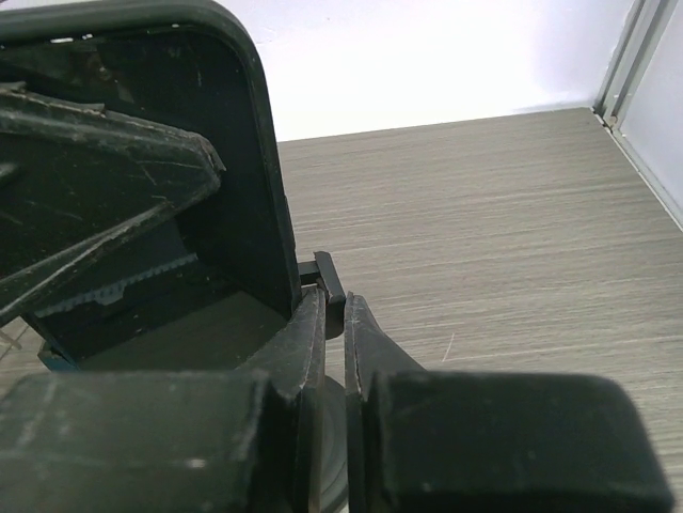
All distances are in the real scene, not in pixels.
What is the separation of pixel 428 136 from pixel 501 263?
0.210m

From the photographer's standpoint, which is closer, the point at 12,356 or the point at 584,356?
the point at 584,356

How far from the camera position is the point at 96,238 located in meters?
0.095

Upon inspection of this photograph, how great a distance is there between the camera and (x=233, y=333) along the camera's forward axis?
15.0 centimetres

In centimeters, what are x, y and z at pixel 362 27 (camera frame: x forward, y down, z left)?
(48.9, -26.9, -2.3)

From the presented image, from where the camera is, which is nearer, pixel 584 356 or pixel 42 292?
pixel 42 292

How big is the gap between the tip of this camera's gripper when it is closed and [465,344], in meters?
0.224

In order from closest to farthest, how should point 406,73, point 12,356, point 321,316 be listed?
point 321,316 < point 12,356 < point 406,73

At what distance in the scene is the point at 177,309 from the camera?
146mm

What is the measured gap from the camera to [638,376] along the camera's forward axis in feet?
1.011

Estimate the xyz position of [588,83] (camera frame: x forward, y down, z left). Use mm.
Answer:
(549, -228, -326)

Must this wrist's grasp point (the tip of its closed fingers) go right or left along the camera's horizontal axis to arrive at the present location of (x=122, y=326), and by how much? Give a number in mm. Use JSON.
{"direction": "left", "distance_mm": 72}

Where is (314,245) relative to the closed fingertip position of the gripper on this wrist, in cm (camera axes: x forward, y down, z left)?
(27.8, -2.9, 2.7)

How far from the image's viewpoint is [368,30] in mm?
491

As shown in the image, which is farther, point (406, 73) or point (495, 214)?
point (406, 73)

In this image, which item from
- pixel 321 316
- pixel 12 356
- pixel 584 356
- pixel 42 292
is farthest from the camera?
pixel 12 356

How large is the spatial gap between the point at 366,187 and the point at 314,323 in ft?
1.238

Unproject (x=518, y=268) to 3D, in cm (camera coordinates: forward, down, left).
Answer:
(38.2, 1.2, -16.0)

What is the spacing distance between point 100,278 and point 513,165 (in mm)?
449

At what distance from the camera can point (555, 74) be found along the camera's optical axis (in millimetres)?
538

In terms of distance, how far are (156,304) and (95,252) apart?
0.165ft

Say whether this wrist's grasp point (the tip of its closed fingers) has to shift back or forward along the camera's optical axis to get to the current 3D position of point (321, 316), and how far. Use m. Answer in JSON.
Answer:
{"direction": "back", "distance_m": 0.026}

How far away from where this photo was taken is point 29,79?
0.082 metres

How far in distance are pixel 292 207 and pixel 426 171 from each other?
159 mm

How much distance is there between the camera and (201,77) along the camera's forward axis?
91mm

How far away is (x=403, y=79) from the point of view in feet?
1.766

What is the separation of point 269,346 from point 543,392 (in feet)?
0.231
